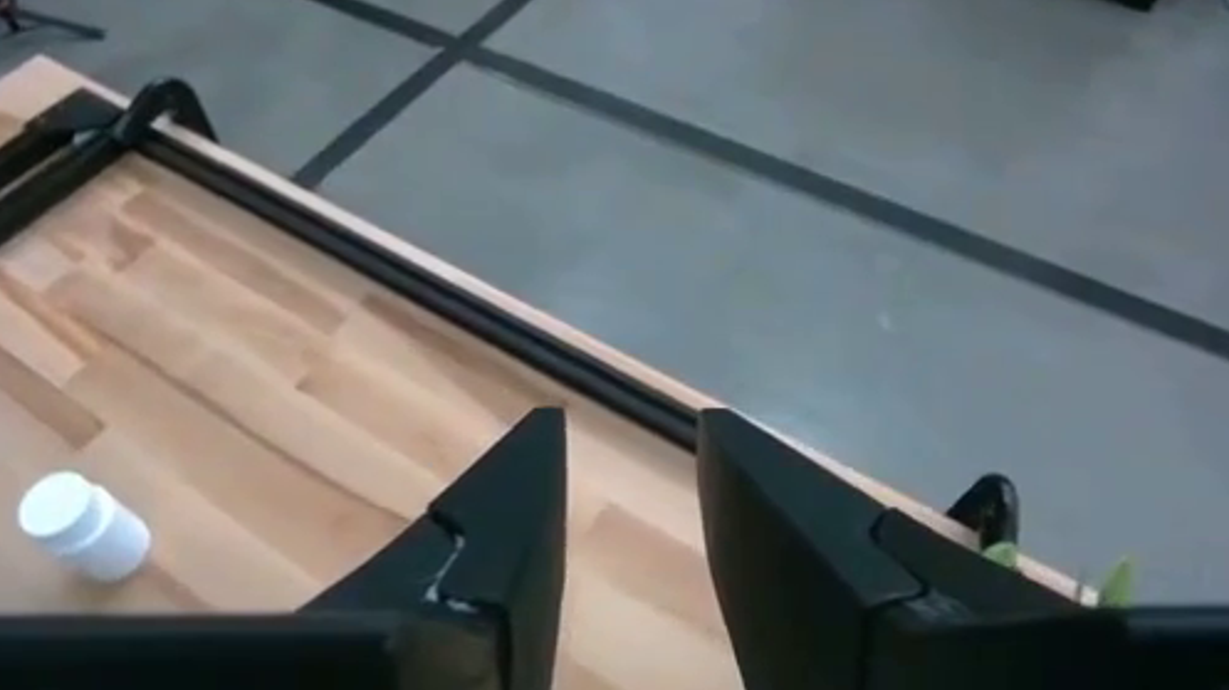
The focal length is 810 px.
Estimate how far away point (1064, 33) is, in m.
2.219
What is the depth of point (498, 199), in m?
1.866
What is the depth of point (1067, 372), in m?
1.569
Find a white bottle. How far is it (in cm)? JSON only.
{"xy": [85, 528], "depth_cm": 42.2}
